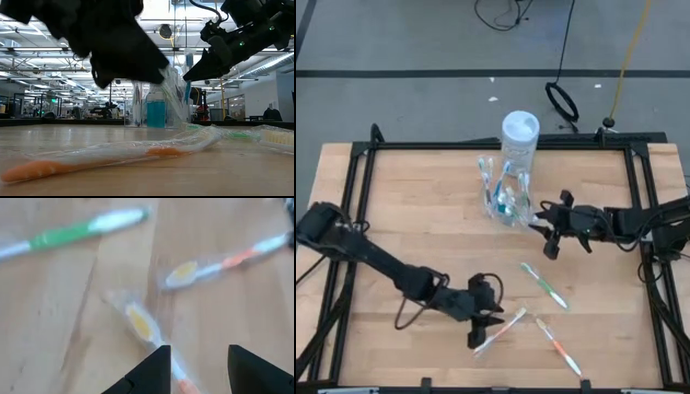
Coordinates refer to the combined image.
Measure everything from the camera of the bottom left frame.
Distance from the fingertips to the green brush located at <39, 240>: 16 cm.
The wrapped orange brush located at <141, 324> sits 9 cm from the gripper's fingertips.
